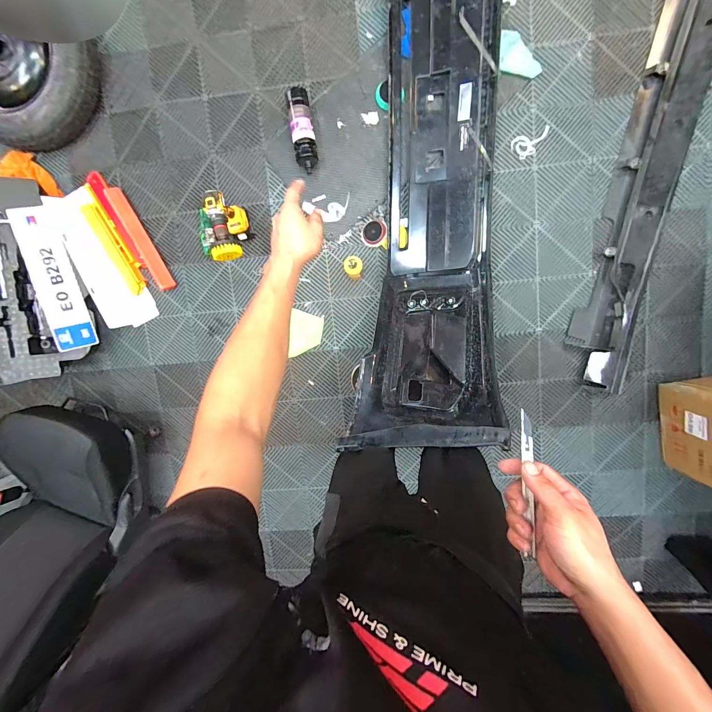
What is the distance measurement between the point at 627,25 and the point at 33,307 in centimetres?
232.4

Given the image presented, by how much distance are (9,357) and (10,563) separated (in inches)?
28.83

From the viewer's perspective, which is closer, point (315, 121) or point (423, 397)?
point (423, 397)

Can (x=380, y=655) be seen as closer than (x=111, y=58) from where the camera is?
Yes

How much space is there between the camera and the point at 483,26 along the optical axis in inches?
40.05

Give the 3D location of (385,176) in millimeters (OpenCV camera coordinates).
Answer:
(105, -642, 1142)

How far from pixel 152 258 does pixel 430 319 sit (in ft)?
3.63

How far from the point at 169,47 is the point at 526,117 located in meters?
1.32

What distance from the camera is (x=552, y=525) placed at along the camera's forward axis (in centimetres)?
30.5

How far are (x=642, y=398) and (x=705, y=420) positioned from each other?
178 millimetres

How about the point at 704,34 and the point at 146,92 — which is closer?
the point at 704,34

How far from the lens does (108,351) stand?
1292 mm

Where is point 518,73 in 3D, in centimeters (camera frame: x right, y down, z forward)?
(54.8, -95.1, 107.5)

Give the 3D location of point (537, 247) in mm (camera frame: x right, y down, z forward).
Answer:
(664, -397, 1166)

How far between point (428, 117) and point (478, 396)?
986 millimetres

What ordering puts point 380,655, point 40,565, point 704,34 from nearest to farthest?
point 380,655
point 704,34
point 40,565

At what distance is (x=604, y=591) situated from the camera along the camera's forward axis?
0.899 feet

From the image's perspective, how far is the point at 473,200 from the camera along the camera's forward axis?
1120mm

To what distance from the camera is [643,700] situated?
10.22 inches

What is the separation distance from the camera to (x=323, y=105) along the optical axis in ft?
3.82

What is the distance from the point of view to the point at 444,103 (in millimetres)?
1100

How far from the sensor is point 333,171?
117.2 cm

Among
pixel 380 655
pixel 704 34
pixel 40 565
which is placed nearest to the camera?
pixel 380 655
